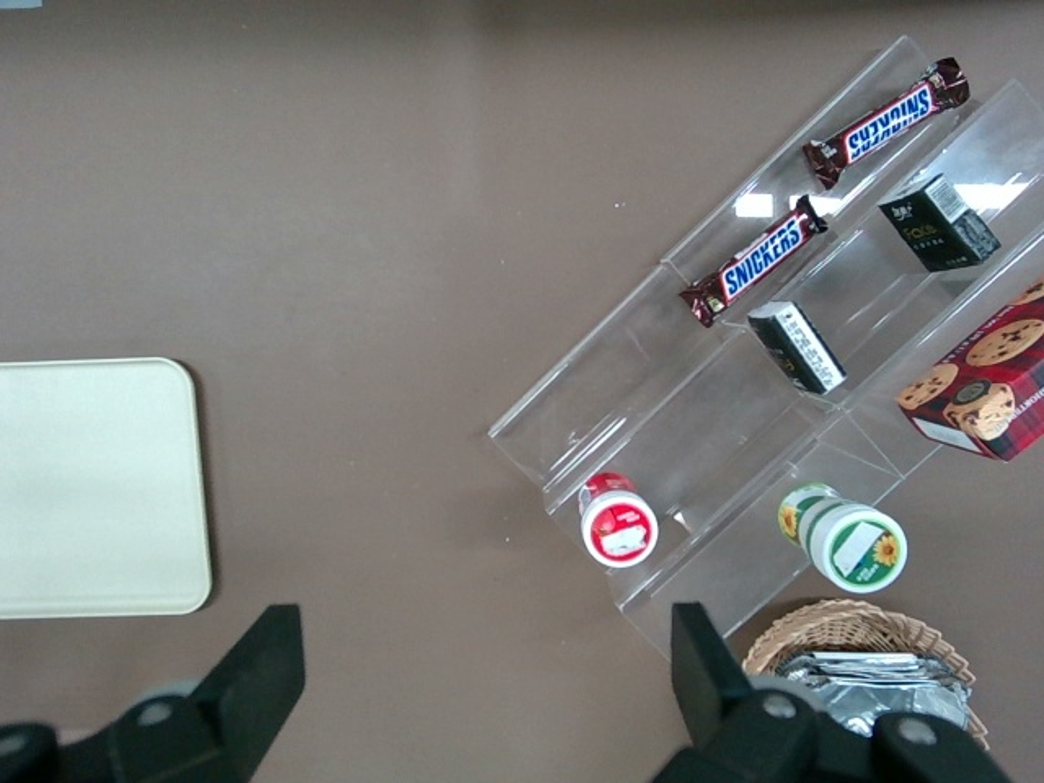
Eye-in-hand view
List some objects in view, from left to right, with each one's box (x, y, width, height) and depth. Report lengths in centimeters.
clear plastic tray: [489, 39, 555, 612], 61.6 cm
white red bottle: [579, 473, 80, 95], 42.7 cm
brown chocolate bar: [680, 196, 147, 130], 53.0 cm
wicker basket: [742, 600, 247, 149], 62.9 cm
small black box: [749, 302, 96, 93], 45.5 cm
white green bottle: [778, 483, 131, 111], 38.0 cm

